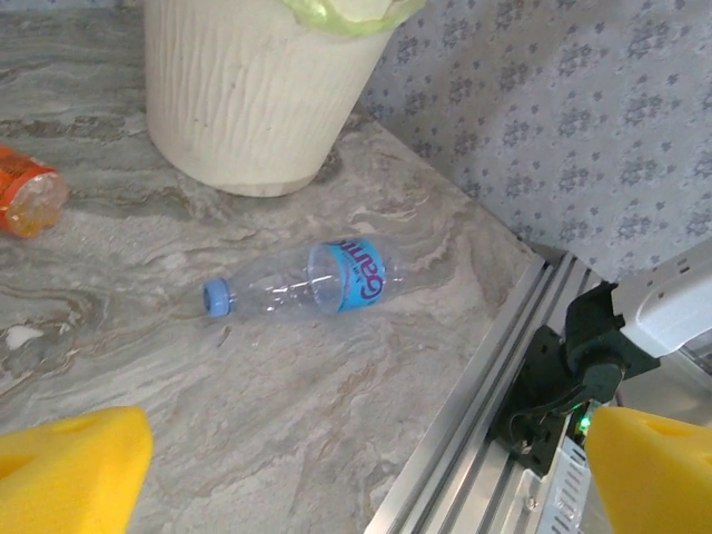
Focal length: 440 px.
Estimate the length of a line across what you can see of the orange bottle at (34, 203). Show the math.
Actual span: about 6.6 cm
Opposite edges: (34, 159), (34, 236)
Span in pixels = 236 - 159 = 77 px
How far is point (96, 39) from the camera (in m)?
0.569
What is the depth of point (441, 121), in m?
0.759
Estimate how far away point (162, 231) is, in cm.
43.1
